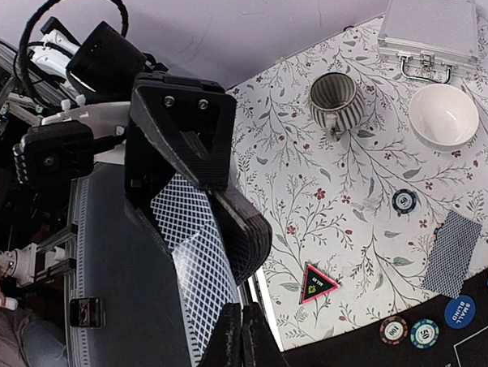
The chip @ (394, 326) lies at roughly 292 millimetres from the camera.
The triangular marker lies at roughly 381 millimetres from the camera.
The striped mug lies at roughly 462 millimetres from the camera.
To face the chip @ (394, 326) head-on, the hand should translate 211 millimetres to the right and 227 millimetres down.
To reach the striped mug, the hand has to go right.
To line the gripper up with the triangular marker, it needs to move 121 millimetres to the right.
